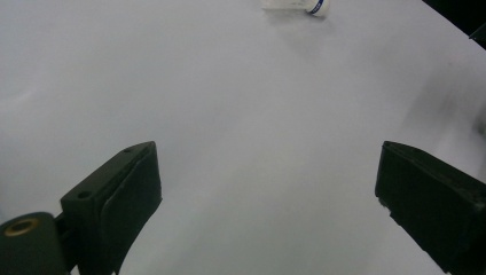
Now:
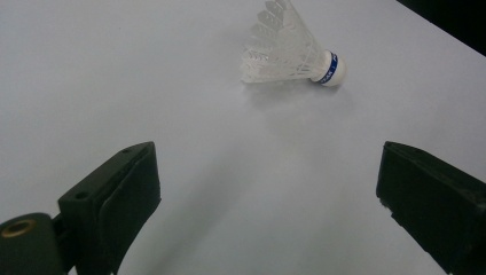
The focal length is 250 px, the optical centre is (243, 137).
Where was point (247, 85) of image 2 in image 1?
[265, 11]
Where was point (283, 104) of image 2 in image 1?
[288, 25]
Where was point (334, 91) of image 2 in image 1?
[322, 20]
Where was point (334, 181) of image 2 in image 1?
[317, 69]
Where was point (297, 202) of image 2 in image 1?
[295, 77]
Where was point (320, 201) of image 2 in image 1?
[308, 78]
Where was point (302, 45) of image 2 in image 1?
out of view
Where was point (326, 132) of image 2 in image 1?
[314, 43]
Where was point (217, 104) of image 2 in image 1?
[246, 21]
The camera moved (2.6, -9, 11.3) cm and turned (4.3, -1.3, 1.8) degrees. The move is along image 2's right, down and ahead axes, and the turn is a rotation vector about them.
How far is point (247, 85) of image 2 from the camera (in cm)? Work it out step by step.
Same point in image 1: (265, 11)
Lens distortion: small
With the camera's turn undone = (265, 11) rotated by (-4.3, 1.3, -1.8) degrees = (266, 33)
Parallax in y = 33 − 85 = -52 px
Pixels from centre = 33 − 137 = -104 px
Depth = (focal length × move down − pixels from centre × move ahead) ÷ parallax = (250 × (-9) − (-104) × 11.3) ÷ (-52) = (-2250 − (-1175.2)) ÷ (-52) = -1074.8 ÷ (-52) = 20.7 cm
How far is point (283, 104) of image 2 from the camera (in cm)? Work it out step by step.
Same point in image 1: (288, 25)
Lens distortion: small
With the camera's turn undone = (288, 25) rotated by (-4.3, 1.3, -1.8) degrees = (289, 45)
Parallax in y = 45 − 104 = -59 px
Pixels from centre = 45 − 137 = -92 px
Depth = (focal length × move down − pixels from centre × move ahead) ÷ parallax = (250 × (-9) − (-92) × 11.3) ÷ (-59) = (-2250 − (-1039.6)) ÷ (-59) = -1210.4 ÷ (-59) = 20.5 cm
